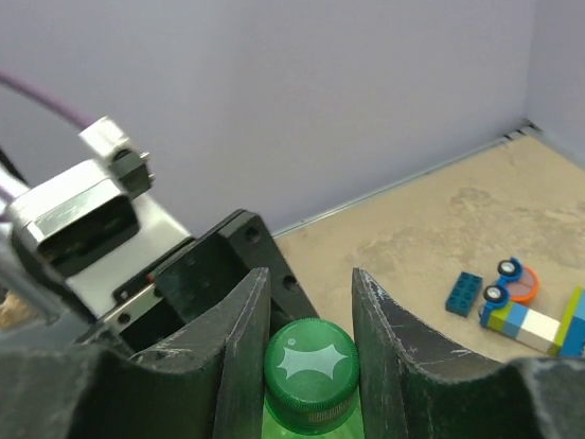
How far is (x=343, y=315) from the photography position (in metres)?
0.635

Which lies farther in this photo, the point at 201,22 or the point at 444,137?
the point at 444,137

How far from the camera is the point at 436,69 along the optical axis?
0.748 metres

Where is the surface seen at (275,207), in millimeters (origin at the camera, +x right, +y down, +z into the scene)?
(-34, -24, 834)

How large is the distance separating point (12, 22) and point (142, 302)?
536 millimetres

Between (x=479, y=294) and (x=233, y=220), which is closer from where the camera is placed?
(x=233, y=220)

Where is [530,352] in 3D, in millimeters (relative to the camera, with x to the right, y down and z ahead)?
(304, 170, 509)

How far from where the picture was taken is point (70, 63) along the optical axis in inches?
23.48

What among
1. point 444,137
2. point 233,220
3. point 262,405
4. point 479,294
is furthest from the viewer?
point 444,137

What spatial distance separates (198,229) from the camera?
81.9 cm

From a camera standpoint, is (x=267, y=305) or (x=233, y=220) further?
(x=233, y=220)

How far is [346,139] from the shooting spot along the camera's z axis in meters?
0.786

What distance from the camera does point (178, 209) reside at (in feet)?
2.562

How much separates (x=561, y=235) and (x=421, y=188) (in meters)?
0.255

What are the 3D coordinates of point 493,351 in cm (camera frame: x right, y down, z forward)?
(26.3, 17.3, 52.5)

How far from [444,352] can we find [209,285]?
159 mm

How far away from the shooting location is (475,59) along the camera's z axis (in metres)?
0.758

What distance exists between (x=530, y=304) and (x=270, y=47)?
21.17 inches

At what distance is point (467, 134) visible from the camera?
0.853 meters

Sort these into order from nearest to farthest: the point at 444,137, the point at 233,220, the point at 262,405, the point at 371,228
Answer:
the point at 262,405 → the point at 233,220 → the point at 371,228 → the point at 444,137

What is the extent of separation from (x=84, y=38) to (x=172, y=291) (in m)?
0.521

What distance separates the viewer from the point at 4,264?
70.8 cm

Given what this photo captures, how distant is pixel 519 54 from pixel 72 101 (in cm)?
78.4
